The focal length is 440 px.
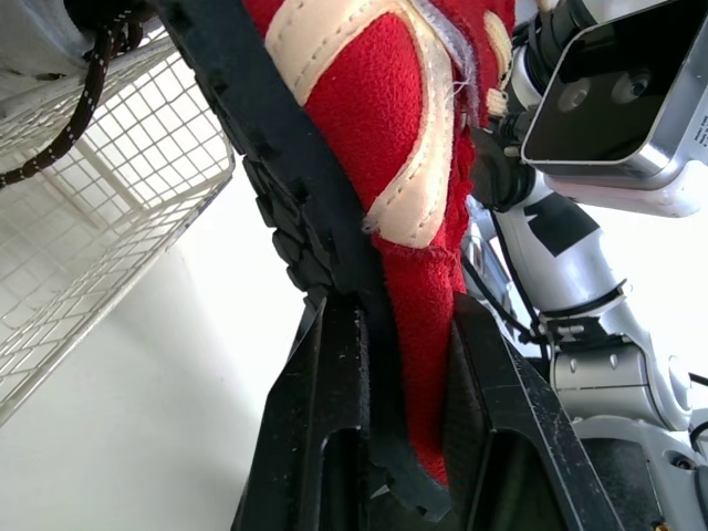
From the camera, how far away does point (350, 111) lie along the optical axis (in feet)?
0.229

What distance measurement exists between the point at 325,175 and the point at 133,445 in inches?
10.08

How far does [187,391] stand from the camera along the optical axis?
0.303m

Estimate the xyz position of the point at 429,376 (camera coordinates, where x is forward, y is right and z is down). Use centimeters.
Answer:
(7.7, 1.3, 2.0)

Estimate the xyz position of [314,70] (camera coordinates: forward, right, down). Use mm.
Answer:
(69, -7, -31)

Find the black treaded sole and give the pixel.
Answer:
(278,189)

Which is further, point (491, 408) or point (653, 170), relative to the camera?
point (653, 170)

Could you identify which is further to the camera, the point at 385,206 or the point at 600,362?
the point at 600,362

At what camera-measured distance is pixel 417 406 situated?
0.079m

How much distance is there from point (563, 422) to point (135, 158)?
11.74 inches

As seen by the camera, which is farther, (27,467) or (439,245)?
(27,467)

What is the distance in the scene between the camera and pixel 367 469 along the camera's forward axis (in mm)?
61

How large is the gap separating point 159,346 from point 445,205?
27.2 centimetres

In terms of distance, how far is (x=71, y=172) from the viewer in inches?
10.14

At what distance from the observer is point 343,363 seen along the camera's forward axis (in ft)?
0.215

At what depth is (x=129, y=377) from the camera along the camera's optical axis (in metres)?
0.268

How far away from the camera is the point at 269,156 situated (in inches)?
2.81
